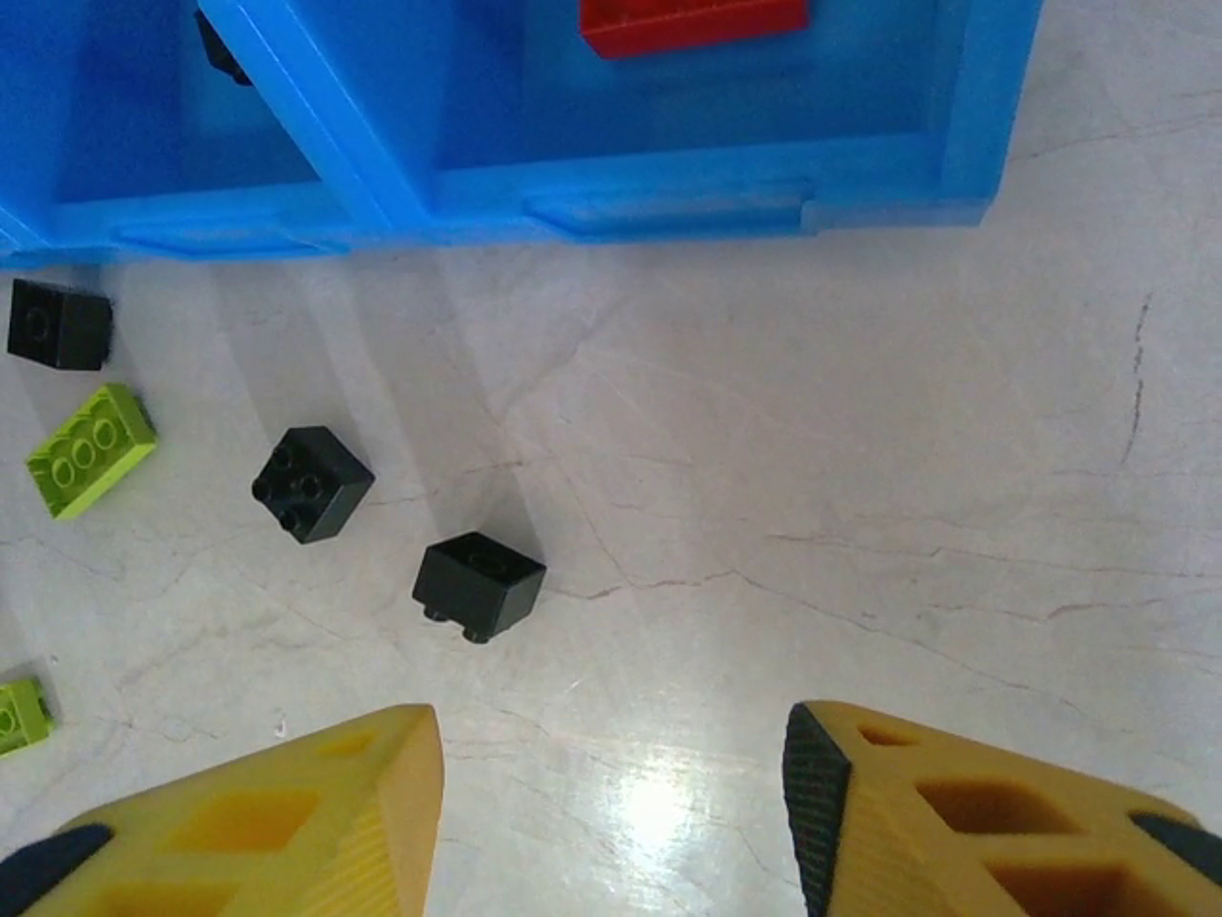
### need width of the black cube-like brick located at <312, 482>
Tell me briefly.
The black cube-like brick located at <312, 482>: about 36 mm.

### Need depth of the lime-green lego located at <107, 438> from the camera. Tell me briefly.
Its depth is about 322 mm.

